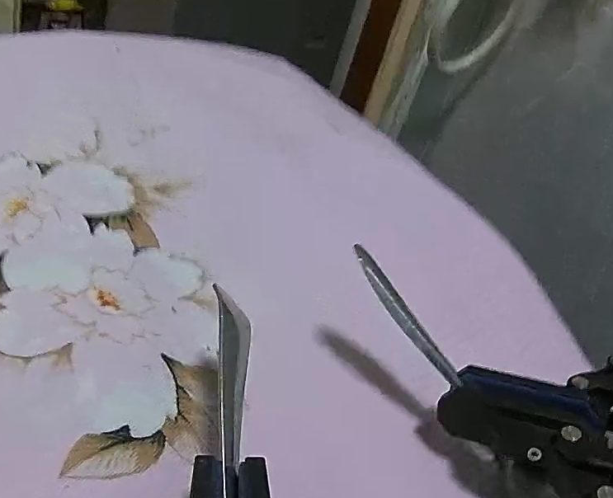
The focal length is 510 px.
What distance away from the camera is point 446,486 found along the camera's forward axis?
16.4 cm

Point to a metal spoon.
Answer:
(235, 356)

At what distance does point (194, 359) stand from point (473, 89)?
91.9cm

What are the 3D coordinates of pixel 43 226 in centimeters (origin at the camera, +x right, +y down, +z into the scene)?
(-11.3, -1.3, 20.0)

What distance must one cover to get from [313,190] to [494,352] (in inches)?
5.34

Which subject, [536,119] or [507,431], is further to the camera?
[536,119]

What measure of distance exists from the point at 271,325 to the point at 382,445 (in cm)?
6.4

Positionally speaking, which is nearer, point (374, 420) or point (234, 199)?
point (374, 420)

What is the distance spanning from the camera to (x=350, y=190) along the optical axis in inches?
12.12

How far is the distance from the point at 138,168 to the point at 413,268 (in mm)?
155

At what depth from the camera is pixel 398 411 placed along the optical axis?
18.5 centimetres

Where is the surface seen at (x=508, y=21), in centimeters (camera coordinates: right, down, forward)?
(37.9, -42.8, 81.5)

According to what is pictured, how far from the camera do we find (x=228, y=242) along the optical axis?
234 millimetres

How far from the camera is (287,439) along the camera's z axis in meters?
0.159

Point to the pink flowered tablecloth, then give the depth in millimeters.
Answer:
(302,158), 323 millimeters

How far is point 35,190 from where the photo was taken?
0.218 metres

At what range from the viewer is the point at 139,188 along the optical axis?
0.246m

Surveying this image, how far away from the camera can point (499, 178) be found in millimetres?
909

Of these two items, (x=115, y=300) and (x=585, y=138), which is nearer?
(x=115, y=300)
